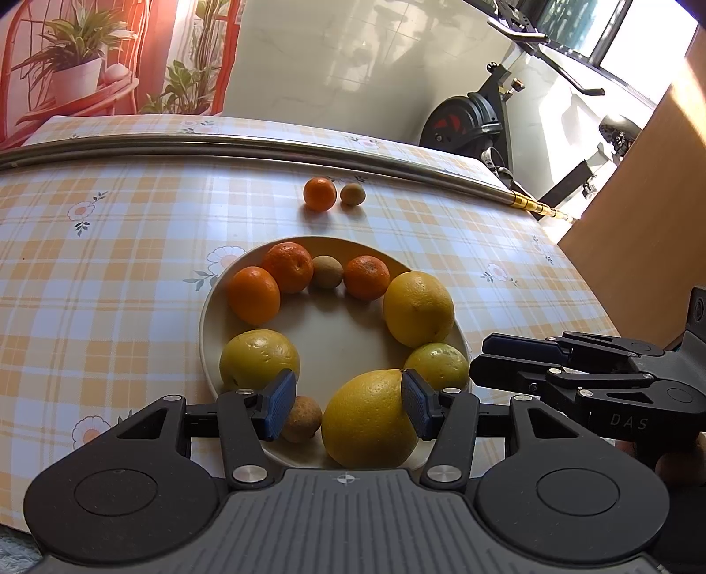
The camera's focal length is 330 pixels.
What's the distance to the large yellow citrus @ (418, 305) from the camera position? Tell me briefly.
Close to 22.9 centimetres.
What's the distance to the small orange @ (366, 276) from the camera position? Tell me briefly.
Close to 25.9 centimetres.
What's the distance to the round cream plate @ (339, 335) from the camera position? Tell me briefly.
Close to 24.8 centimetres.
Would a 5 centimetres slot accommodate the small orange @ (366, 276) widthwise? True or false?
True.
